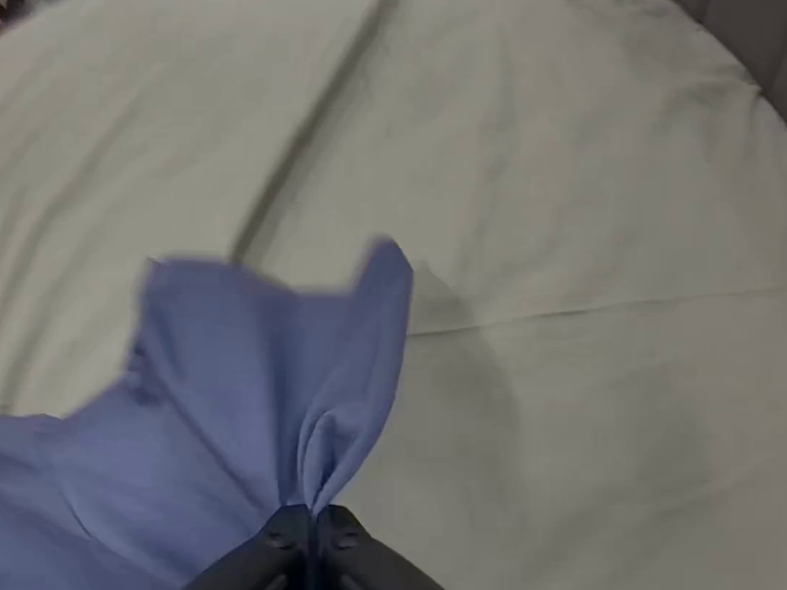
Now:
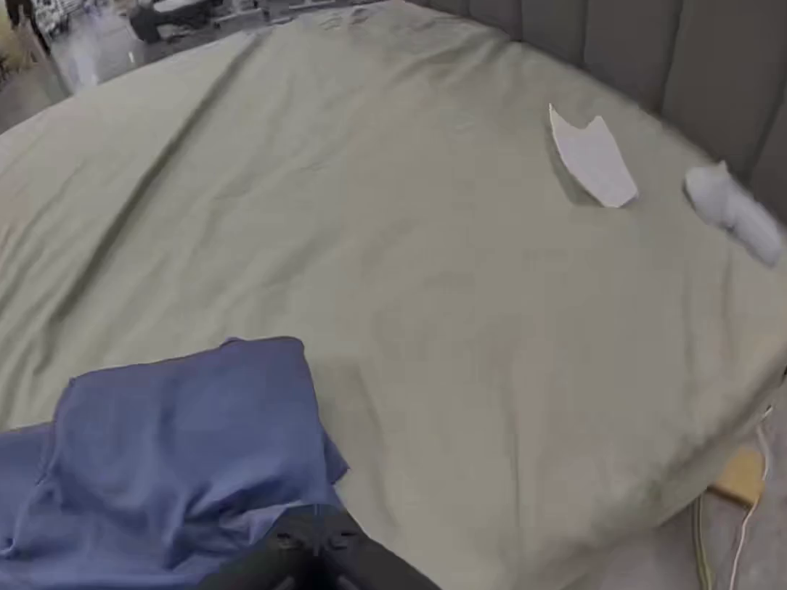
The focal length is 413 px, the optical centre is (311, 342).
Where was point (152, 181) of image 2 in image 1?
[248, 213]
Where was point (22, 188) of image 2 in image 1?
[32, 131]
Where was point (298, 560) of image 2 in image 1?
on the gripper
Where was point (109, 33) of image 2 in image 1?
out of view
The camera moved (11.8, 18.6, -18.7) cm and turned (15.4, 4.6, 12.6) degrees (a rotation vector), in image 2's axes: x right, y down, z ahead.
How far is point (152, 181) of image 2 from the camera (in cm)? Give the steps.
Same point in image 1: (248, 213)
Lens distortion: too large to triangulate
Depth by eye: about 43.1 cm
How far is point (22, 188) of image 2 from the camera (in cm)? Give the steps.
Same point in image 1: (32, 131)
Lens distortion: too large to triangulate
Depth by eye: about 51.5 cm
